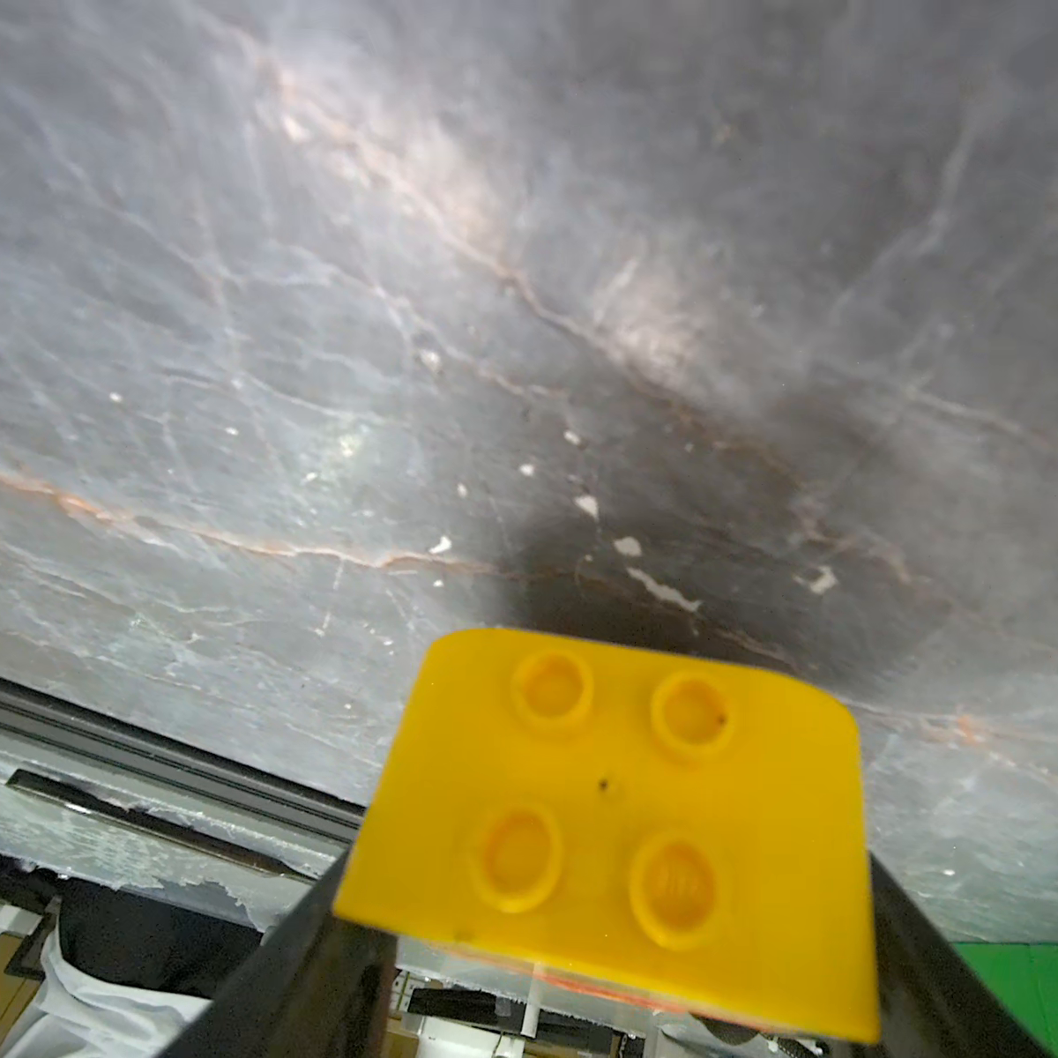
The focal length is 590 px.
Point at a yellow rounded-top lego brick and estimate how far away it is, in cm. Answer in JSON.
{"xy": [613, 824], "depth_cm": 6.5}
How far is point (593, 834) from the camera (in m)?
0.065
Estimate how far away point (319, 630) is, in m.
0.121
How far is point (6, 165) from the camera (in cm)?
6.1
